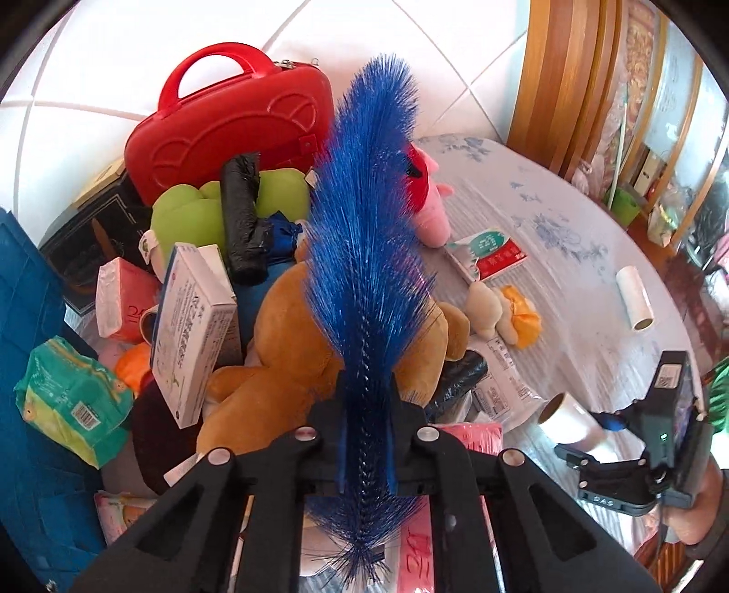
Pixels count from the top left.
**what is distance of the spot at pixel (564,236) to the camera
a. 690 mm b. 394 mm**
b

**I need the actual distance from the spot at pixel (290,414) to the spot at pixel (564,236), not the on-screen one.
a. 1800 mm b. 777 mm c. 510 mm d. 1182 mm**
c

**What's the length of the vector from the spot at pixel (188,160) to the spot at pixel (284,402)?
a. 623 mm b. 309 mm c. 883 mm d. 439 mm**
b

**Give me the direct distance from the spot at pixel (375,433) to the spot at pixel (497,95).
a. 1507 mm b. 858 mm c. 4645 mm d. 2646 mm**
b

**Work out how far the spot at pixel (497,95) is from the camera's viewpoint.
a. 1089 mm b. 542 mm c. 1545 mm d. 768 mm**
b

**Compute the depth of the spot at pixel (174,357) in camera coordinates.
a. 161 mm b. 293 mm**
a

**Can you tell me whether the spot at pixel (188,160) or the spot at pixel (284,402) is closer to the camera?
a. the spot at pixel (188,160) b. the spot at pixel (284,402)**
b

